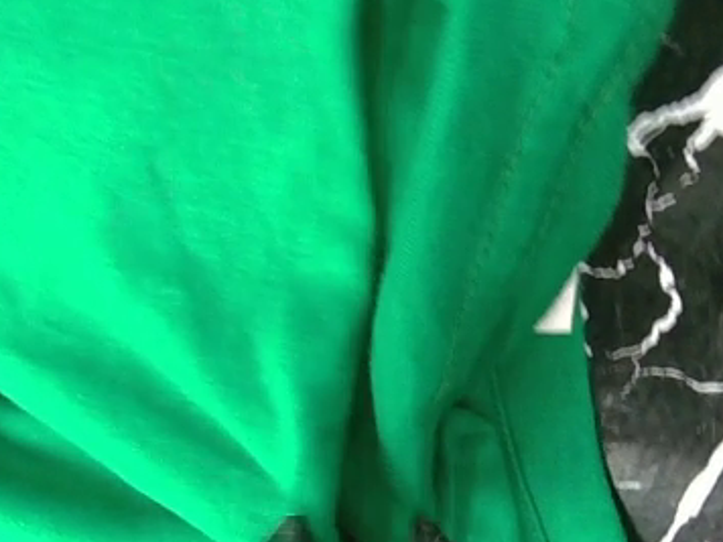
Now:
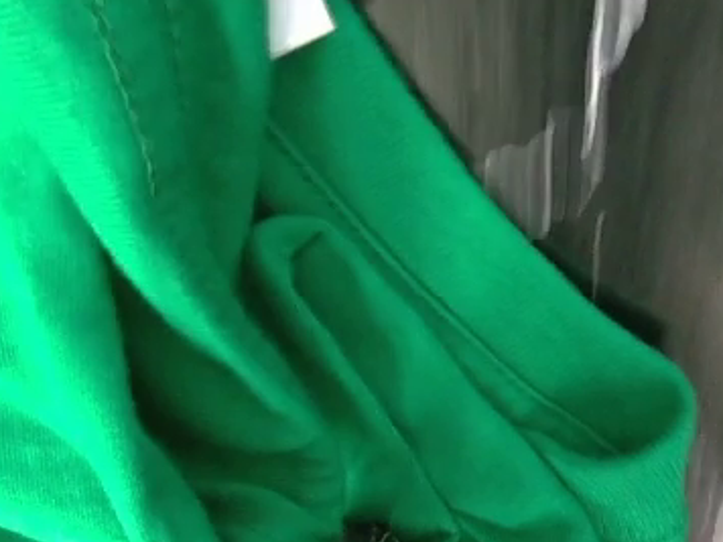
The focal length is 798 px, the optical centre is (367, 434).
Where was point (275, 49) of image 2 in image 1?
moved
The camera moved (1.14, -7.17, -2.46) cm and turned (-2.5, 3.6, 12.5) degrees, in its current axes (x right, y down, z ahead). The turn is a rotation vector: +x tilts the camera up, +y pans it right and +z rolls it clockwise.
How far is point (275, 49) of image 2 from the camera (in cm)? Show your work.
Match in image 1: it moved, so can't triangulate
Depth ≈ 10.0 cm
